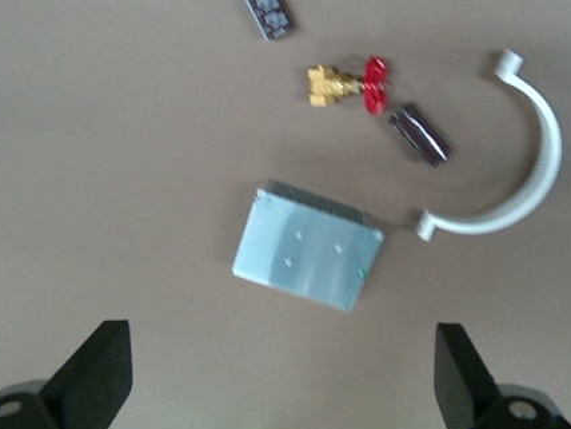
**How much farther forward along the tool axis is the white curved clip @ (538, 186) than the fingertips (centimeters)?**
33.7 cm

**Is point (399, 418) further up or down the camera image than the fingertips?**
Down

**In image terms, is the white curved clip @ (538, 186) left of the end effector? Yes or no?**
No

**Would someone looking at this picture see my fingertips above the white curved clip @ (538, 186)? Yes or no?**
No

